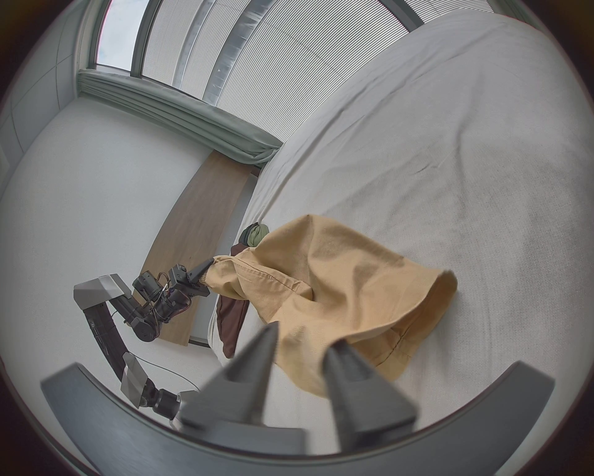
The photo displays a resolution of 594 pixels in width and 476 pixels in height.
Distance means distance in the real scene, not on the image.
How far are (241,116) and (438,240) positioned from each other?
4.825 ft

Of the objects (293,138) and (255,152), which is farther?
(255,152)

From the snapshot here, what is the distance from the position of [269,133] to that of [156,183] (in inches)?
37.89

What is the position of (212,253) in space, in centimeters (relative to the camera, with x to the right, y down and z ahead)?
(-54.6, 9.9, 95.6)

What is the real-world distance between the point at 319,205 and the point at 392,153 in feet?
0.630

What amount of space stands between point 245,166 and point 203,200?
514 millimetres

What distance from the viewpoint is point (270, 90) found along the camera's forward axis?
0.883 meters

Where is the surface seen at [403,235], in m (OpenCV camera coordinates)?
(0.135, -0.004, 0.181)

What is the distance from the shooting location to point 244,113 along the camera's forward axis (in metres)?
1.039

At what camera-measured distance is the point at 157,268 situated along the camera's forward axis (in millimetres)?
747

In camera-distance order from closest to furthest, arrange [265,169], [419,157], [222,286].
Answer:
1. [419,157]
2. [222,286]
3. [265,169]

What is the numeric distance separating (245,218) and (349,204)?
85.3 cm

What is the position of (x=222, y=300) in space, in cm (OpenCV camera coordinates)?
(-29.4, 24.3, 57.3)

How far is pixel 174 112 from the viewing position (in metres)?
0.864

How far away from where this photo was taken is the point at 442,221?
5.59 inches

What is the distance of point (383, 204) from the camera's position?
22.4 centimetres

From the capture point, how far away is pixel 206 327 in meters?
0.793

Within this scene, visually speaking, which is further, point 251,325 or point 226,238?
point 226,238

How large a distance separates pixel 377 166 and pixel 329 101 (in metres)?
0.805

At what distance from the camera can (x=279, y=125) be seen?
1.119 meters

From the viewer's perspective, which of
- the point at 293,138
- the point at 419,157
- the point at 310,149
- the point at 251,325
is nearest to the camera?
the point at 419,157

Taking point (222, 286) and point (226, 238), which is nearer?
point (222, 286)

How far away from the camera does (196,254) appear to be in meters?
0.905
